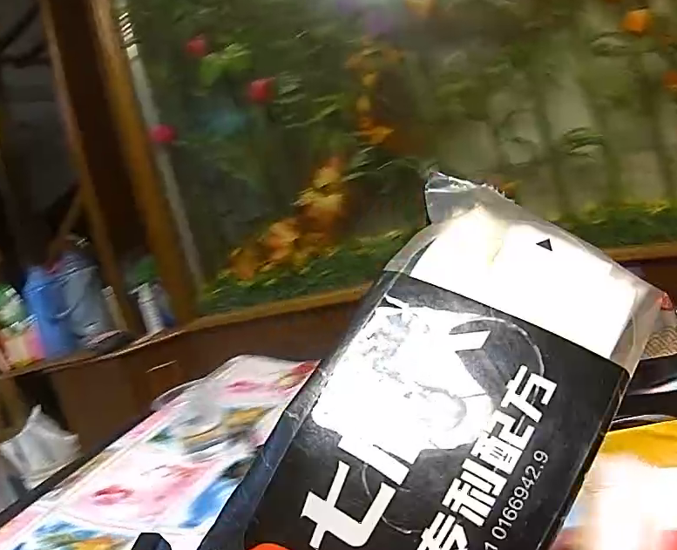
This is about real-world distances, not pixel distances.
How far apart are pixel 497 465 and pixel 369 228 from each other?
4.900 feet

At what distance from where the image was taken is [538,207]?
4.592 feet

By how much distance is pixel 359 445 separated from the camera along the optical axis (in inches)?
3.44

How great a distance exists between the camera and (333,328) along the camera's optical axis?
1534 millimetres

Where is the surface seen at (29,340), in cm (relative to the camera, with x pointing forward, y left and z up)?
(192.4, 125.9, -21.2)

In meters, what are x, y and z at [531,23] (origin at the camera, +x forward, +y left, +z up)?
(1.290, -0.524, 0.715)

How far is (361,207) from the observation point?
1550mm

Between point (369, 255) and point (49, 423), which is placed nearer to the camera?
point (369, 255)

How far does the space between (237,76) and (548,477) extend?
1669 millimetres

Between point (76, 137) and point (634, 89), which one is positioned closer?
point (634, 89)

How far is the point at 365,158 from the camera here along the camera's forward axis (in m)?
1.505

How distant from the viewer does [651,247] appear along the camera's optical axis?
3.981 feet

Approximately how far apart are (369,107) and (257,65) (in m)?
0.373

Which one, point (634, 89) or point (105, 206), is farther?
point (105, 206)

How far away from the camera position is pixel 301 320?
1.570 metres

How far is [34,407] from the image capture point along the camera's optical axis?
2.002 m

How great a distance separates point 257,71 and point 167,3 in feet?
1.488
